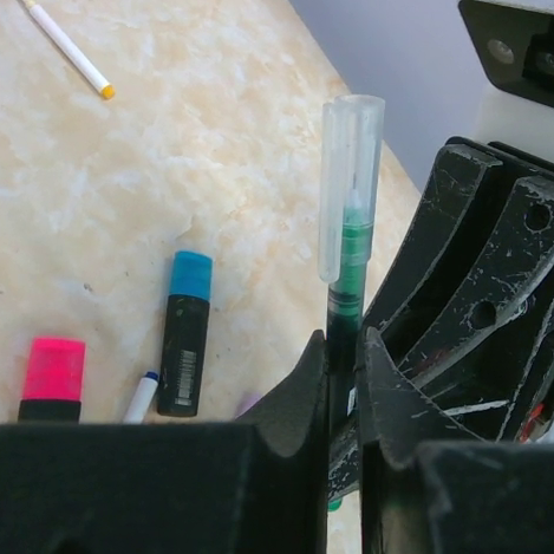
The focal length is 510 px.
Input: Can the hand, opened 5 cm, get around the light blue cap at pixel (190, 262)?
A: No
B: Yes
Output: B
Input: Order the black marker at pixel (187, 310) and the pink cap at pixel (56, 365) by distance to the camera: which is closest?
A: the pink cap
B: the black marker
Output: A
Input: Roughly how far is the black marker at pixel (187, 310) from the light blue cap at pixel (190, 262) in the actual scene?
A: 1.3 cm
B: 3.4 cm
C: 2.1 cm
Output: B
